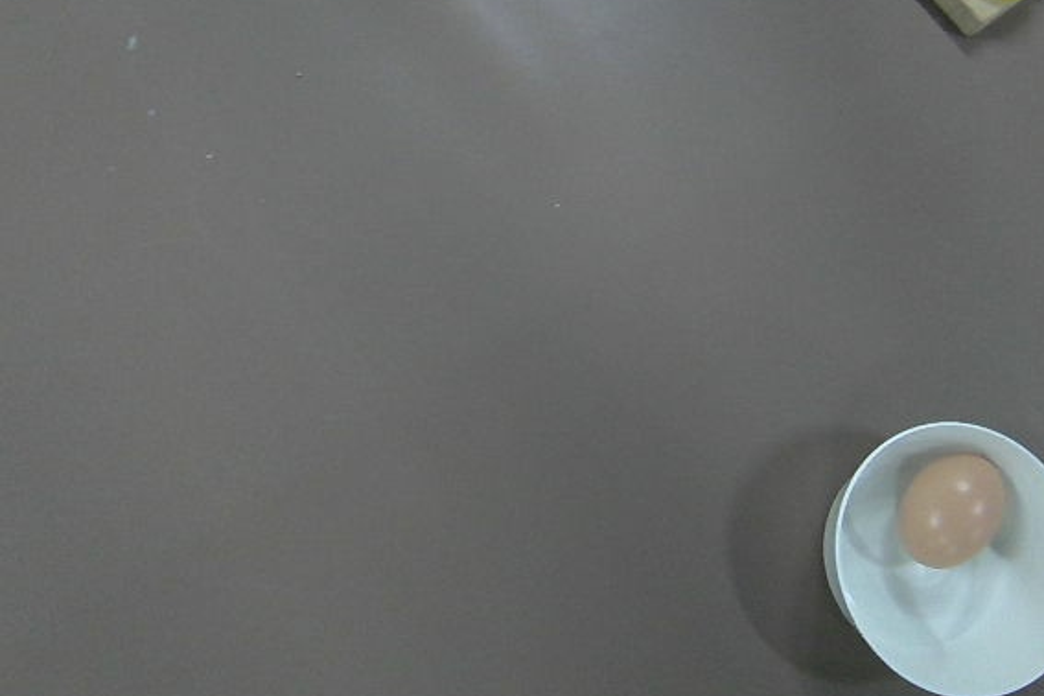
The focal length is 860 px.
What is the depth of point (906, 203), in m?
0.480
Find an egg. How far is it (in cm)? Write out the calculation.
Position in the image: (954, 503)
Edge pixels: (909, 551), (995, 466)
Size in pixels = √((995 - 909)² + (551 - 466)²) = 121 px
Physical size ≈ 5.9 cm
Distance = focal length · physical size / size in pixels = 860 · 5.9 / 121 = 41.9 cm
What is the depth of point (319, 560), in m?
0.400
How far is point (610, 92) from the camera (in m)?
0.478
